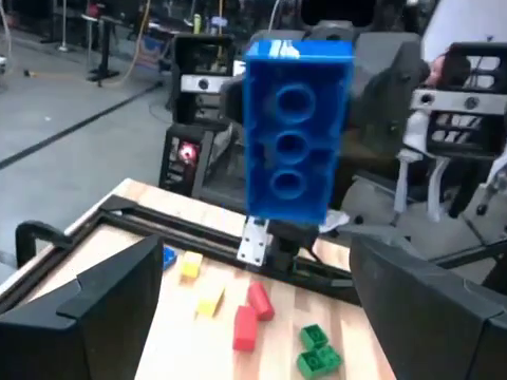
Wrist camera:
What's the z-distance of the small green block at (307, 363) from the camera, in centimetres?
49 centimetres
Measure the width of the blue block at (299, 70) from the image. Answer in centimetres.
3 centimetres
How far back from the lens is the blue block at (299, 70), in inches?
4 inches
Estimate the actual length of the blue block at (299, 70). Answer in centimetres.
6 centimetres
